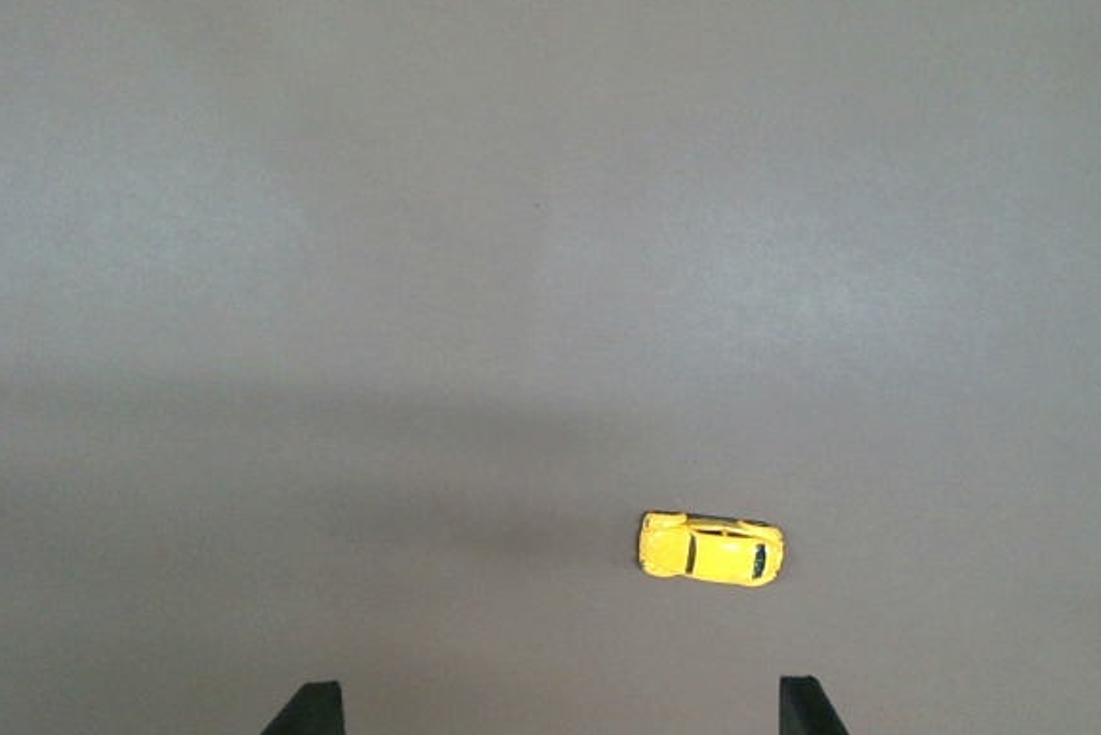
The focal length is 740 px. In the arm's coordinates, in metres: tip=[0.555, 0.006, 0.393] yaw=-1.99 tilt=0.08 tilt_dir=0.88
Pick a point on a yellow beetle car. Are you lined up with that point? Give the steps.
Yellow beetle car: at (716, 548)
Where the gripper would land: (637, 445)
Error right in the image ≈ 0.058 m
Error up in the image ≈ -0.073 m
Image right, in the arm's axes = (cos(yaw), sin(yaw)) = (cos(-1.99), sin(-1.99)) = (-0.407, -0.913)
Image up, in the arm's axes = (-sin(yaw), cos(yaw)) = (0.913, -0.407)
Move = error right × image right + error up × image up = 0.058 × (-0.407, -0.913) + (-0.073) × (0.913, -0.407) = (-0.090, -0.023) m
Target = tip + move = (0.555, 0.006) + (-0.090, -0.023) = (0.465, -0.017) m
Distance to move = √((-0.090)² + (-0.023)²) = 0.093 m
Lined up (within 0.02 m)? 0.093 ≥ 0.02, so no
